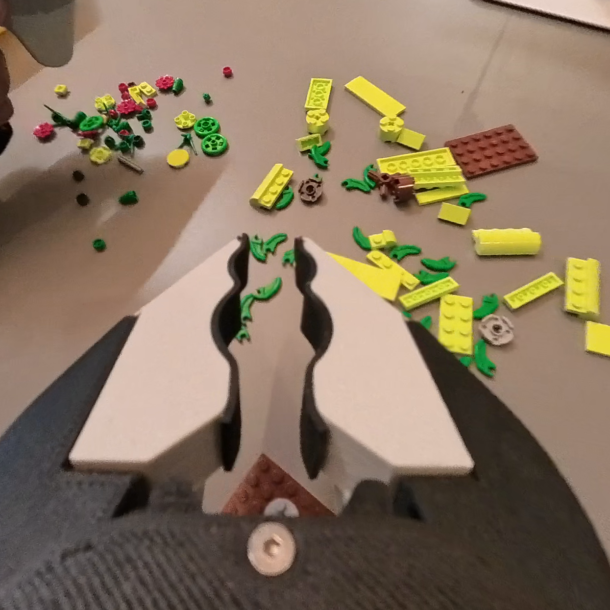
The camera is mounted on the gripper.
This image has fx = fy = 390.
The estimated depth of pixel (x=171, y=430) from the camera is 6.8cm.
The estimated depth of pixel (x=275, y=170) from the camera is 25.5cm.
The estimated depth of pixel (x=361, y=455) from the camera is 7.0cm.
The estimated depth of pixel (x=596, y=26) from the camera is 30.9cm.
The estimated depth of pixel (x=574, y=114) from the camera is 27.7cm.
